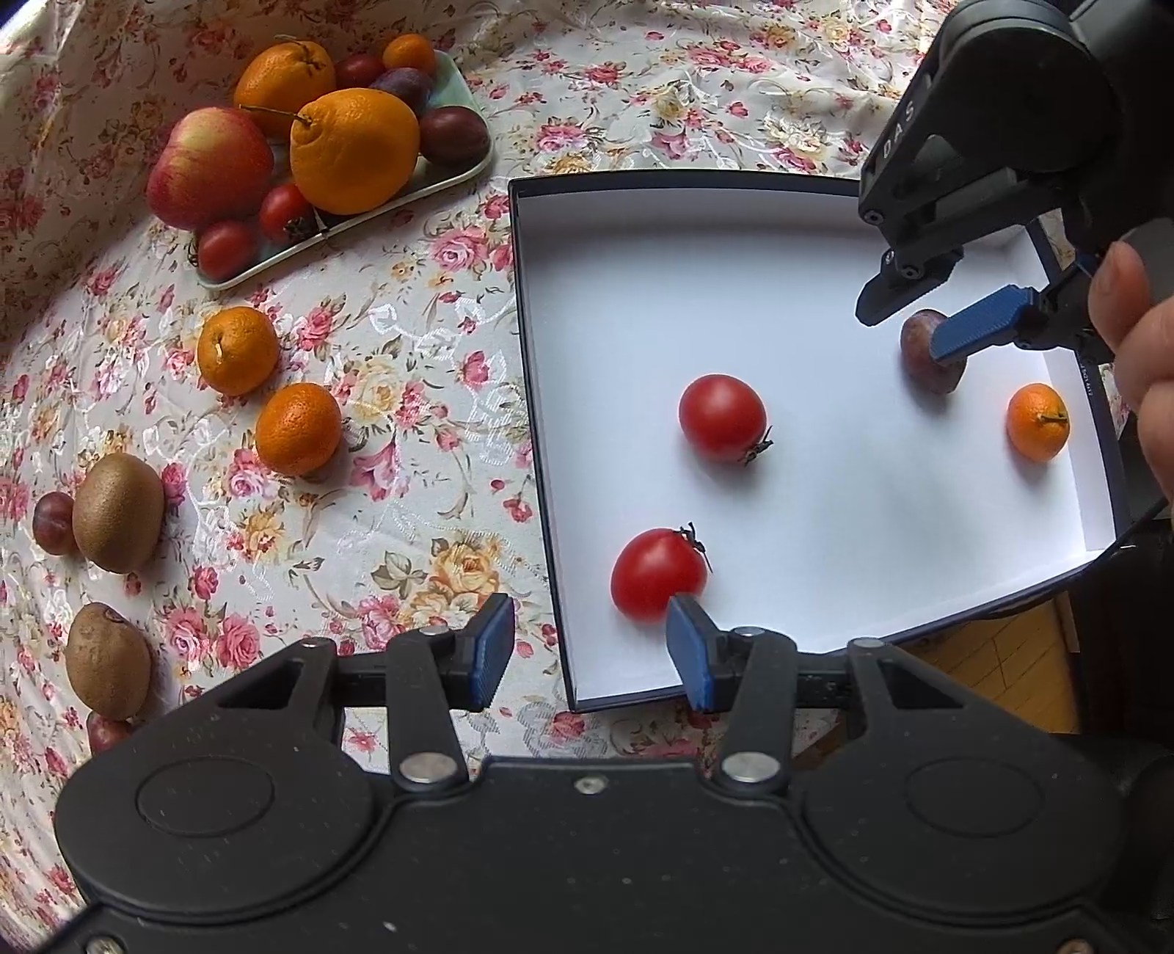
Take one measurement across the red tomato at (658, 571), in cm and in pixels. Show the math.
Real span: about 3.9 cm
Edges: (614, 602), (700, 543)
Span in pixels = sqrt((700 - 614)^2 + (602 - 543)^2) = 104 px
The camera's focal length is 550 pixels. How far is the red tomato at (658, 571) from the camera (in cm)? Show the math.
Distance = focal length * real span / span in pixels = 550 * 3.9 / 104 = 20.6 cm
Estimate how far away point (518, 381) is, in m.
0.24
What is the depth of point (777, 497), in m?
0.23
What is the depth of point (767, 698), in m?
0.08
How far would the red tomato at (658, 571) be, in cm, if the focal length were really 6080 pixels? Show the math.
Distance = focal length * real span / span in pixels = 6080 * 3.9 / 104 = 228.0 cm
